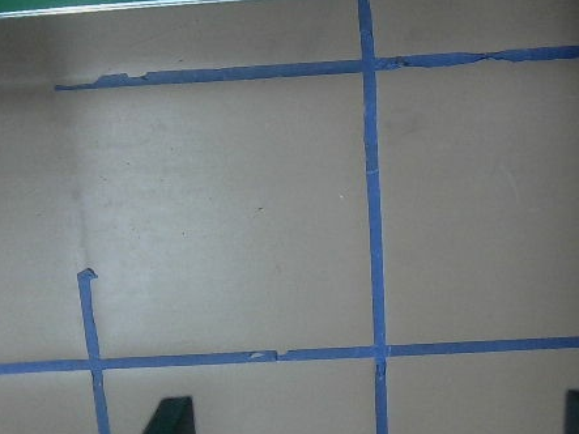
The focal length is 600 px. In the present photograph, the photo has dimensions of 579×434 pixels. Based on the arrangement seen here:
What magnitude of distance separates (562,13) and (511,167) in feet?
0.408

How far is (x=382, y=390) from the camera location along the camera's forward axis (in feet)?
1.729

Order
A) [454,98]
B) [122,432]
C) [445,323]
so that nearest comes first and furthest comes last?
[454,98]
[445,323]
[122,432]

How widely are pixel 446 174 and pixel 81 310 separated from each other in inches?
12.90

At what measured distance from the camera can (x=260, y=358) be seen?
0.530m

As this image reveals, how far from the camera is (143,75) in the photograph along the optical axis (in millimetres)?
482

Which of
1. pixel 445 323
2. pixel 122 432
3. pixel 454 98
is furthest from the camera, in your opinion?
pixel 122 432

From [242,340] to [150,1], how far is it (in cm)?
28.3

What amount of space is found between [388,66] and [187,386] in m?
0.322

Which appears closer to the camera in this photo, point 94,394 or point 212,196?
point 212,196

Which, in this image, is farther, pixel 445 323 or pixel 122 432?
pixel 122 432

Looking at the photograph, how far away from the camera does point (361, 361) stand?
1.714 ft

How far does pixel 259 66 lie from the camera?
18.61 inches

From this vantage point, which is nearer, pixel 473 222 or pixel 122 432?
pixel 473 222

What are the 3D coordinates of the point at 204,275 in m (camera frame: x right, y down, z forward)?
(-0.071, 0.048, 0.517)

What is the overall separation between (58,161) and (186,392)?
225 mm

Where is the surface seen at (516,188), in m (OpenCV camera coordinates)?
(0.184, -0.023, 0.477)

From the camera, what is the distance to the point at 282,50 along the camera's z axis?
468 mm

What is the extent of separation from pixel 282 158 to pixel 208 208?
0.244ft

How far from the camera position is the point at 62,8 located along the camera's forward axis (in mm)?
404

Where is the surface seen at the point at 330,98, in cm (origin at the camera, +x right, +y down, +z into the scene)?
(3.2, -9.4, 47.4)

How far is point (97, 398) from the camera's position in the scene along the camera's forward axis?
1.809 ft

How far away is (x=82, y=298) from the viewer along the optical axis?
0.531m
